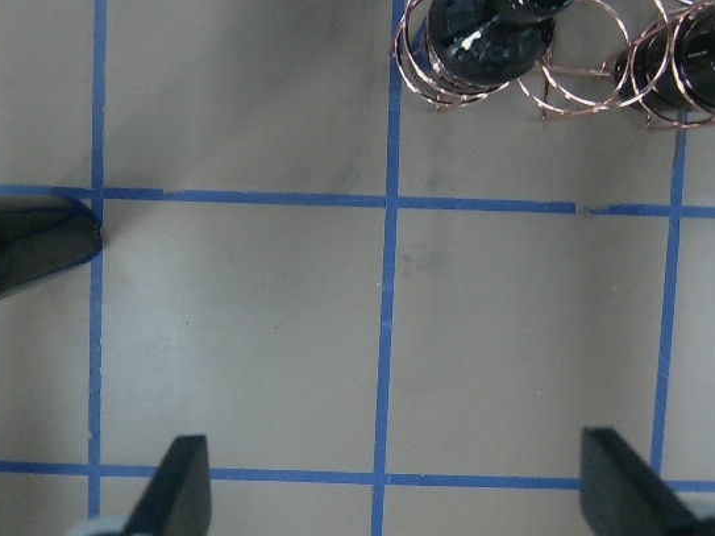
If I want the jaws centered on the bottle seen at (493,9) vertically in the wrist view, how far up or down do I go?
Options: down 5.9 in | up 5.9 in
Answer: up 5.9 in
Left of the end effector or right of it, where's the bottle seen at (493,9)?
Options: left | right
Answer: right
